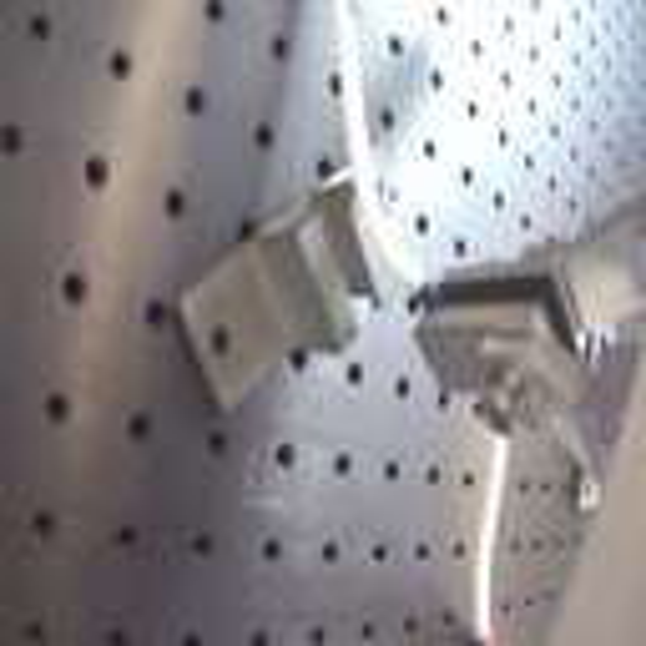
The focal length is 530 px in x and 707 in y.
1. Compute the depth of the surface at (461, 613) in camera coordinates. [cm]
About 23.2 centimetres from the camera.
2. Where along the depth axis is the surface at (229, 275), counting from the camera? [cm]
It's 15.6 centimetres away.
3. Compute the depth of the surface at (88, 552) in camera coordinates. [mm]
It's roughly 134 millimetres from the lens.
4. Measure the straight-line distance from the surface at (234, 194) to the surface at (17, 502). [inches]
It's about 3.7 inches.
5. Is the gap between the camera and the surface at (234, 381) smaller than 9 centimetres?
No.
